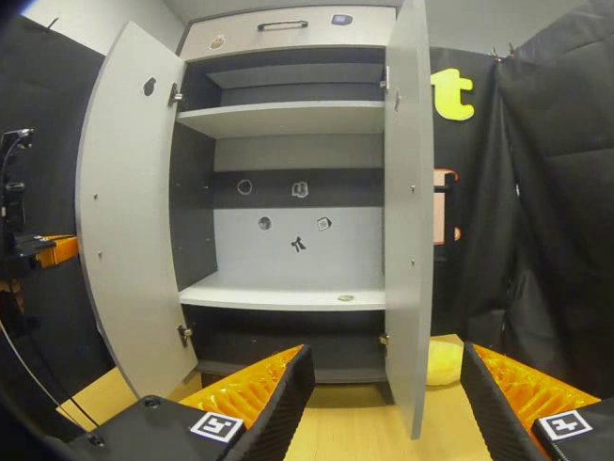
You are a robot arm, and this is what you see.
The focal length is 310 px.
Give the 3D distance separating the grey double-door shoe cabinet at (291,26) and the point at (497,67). Roughly 37.6 inches in a straight line.
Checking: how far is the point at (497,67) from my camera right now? Roughly 35.8 inches.
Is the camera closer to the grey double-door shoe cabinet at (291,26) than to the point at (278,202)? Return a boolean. True
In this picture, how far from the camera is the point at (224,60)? Looks like 22.7 inches.
